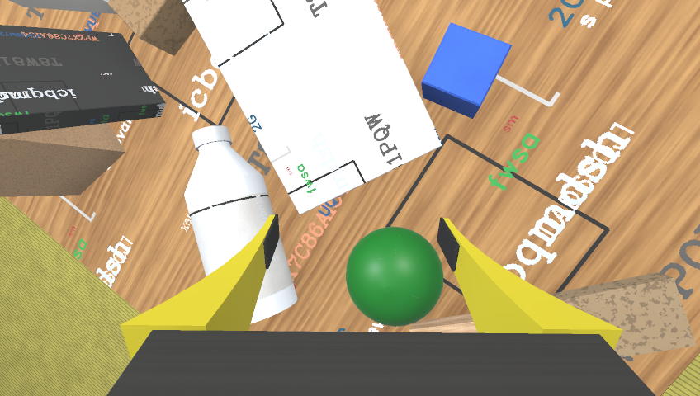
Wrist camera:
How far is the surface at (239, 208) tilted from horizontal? Around 43°
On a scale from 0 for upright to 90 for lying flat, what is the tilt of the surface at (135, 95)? Around 28°
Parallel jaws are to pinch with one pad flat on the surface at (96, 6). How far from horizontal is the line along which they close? Around 0°
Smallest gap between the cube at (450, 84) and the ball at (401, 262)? Around 3.9 inches
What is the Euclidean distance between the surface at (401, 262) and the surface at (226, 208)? Around 5.4 inches
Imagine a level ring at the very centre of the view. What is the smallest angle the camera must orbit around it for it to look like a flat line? Around 76°
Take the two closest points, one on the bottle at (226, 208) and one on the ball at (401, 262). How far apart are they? Around 2.0 inches
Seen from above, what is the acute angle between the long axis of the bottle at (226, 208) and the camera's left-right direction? Around 73°
